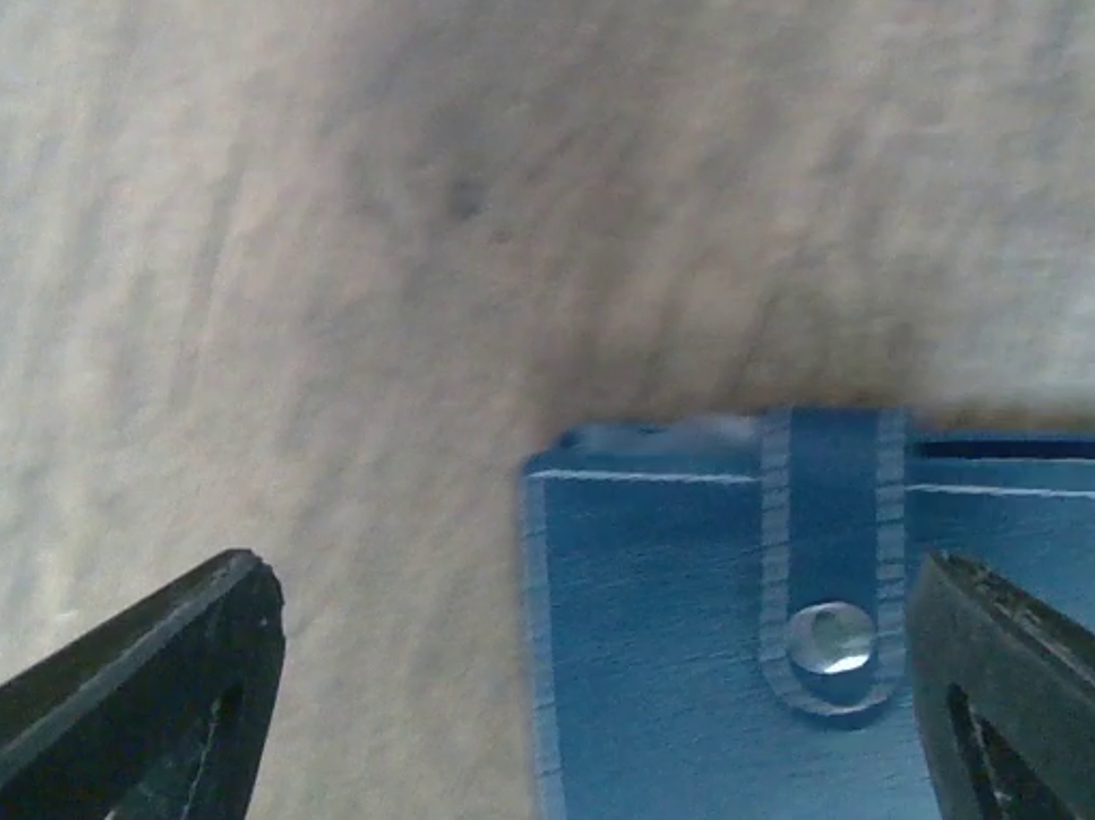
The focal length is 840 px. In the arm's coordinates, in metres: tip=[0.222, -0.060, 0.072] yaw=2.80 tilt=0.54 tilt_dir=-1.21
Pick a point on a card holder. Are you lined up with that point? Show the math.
Card holder: at (722, 561)
Spot straight below the gripper: (684, 515)
Offset right in the picture ~ 0.006 m
Offset up in the picture ~ -0.007 m
Picture right, in the arm's axes = (cos(yaw), sin(yaw)) = (cos(2.80), sin(2.80)) = (-0.942, 0.335)
Picture up, in the arm's axes = (-sin(yaw), cos(yaw)) = (-0.335, -0.942)
Move = offset right * picture right + offset up * picture up = 0.006 * (-0.942, 0.335) + (-0.007) * (-0.335, -0.942) = (-0.003, 0.009) m
Goal = tip + move = (0.222, -0.060) + (-0.003, 0.009) = (0.219, -0.051) m
Distance to move = sqrt((-0.003)**2 + 0.009**2) = 0.009 m
Lined up (within 0.02 m)? 0.009 < 0.02, so yes
